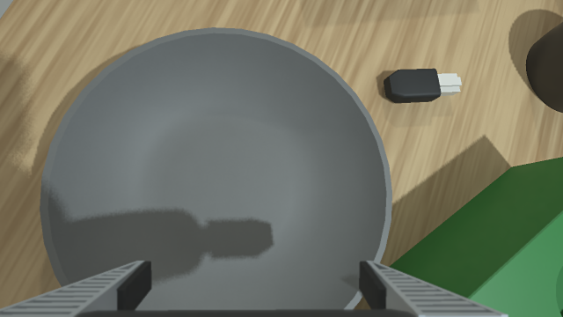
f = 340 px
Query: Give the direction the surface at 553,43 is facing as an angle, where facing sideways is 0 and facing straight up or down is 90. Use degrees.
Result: 3°.
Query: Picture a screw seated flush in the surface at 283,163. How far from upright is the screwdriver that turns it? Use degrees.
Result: 0°.
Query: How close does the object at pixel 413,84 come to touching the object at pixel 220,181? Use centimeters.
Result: 3.6 centimeters.
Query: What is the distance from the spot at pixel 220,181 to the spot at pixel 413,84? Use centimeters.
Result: 12.2 centimeters.
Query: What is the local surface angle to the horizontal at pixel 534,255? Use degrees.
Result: 0°.
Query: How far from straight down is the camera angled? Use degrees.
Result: 15°.
